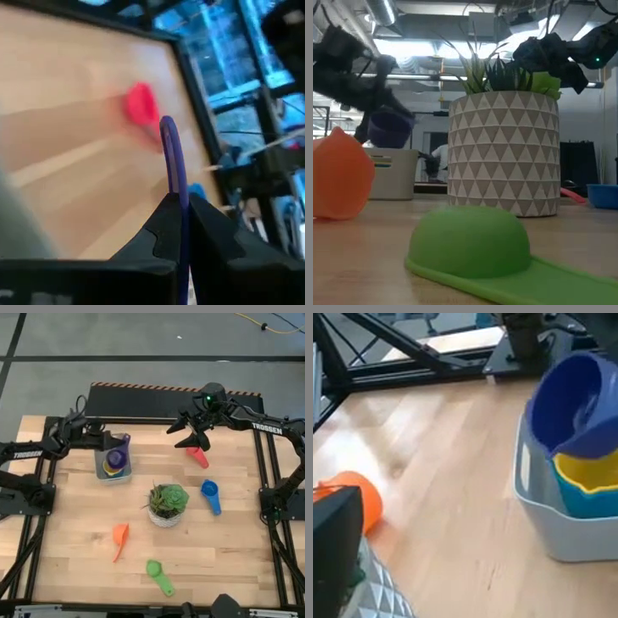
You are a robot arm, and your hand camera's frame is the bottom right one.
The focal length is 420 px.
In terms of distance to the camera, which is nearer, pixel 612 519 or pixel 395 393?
pixel 612 519

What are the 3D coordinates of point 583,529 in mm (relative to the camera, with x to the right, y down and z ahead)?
(90, 49, 327)

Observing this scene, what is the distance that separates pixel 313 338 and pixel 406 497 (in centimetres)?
39.3

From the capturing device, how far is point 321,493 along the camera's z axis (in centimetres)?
44.1

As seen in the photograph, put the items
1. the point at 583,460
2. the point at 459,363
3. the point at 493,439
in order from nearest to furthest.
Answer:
the point at 583,460 < the point at 493,439 < the point at 459,363

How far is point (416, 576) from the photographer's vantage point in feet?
1.325

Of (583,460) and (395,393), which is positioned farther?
(395,393)

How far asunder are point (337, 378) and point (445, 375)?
0.223 m

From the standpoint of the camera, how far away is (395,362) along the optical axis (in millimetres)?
760

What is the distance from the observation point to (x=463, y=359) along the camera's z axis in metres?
0.708

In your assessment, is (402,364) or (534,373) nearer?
(534,373)

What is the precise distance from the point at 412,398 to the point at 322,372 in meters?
0.199

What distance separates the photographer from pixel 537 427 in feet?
1.157

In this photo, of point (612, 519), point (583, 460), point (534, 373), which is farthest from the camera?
point (534, 373)

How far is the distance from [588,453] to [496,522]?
0.138 metres

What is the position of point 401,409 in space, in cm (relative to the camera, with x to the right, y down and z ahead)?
(-10.3, -8.9, 66.6)

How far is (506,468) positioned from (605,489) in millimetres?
159

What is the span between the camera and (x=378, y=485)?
0.534 meters

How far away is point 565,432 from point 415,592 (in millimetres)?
196

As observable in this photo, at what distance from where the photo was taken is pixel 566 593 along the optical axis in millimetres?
341

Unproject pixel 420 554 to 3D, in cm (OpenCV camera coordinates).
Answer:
(-4.5, 8.8, 42.3)

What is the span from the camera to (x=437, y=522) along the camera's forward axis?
451 millimetres

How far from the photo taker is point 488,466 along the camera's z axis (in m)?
0.493
